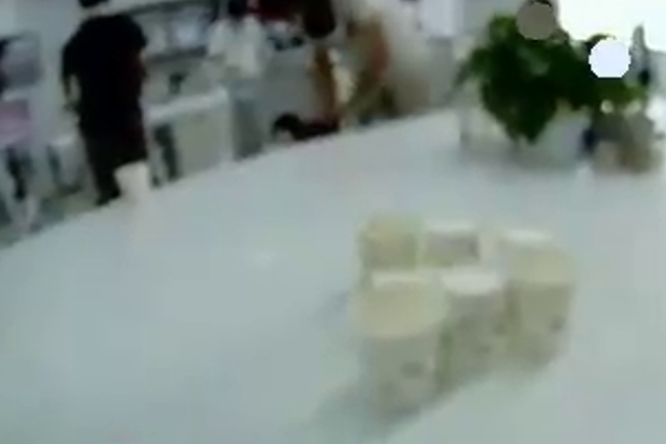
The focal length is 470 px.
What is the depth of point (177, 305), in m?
0.527
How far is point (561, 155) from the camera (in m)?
0.952
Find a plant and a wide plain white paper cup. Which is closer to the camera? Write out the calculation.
Plant: at (528, 80), depth: about 83.5 cm
Wide plain white paper cup: at (402, 308), depth: about 35.8 cm
Depths: 35.8 < 83.5
Closer to the camera: wide plain white paper cup
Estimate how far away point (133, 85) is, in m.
2.167
